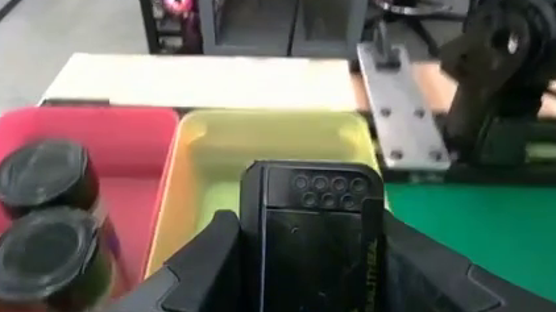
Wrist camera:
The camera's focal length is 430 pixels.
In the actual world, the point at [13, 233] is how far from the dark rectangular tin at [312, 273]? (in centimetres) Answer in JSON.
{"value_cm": 13.8}
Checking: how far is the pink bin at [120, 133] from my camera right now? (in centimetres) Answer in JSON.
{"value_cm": 30.2}
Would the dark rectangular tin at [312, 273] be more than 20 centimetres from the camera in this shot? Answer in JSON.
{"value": false}
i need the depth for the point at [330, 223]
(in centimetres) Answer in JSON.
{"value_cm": 8.9}
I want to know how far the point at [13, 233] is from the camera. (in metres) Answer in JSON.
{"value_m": 0.167}
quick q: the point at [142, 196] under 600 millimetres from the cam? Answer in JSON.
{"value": true}
